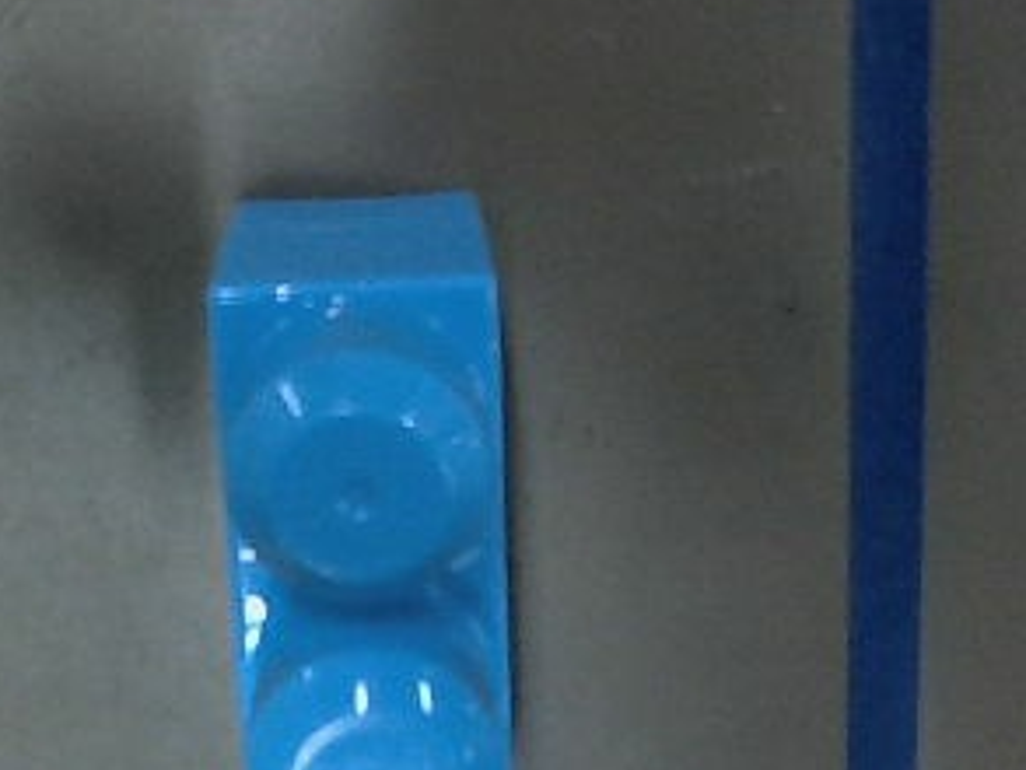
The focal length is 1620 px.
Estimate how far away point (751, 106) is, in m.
0.190
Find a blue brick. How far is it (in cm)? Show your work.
Pixel: (355, 309)
Edge pixels: (236, 639), (505, 627)
Apparent size = sqrt((505 - 236)^2 + (639 - 627)^2) = 269 px
True size: about 3.0 cm
Distance from the camera = focal length * true size / apparent size = 1620 * 3.0 / 269 = 18.1 cm
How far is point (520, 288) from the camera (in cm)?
19.6
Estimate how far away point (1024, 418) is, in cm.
20.2
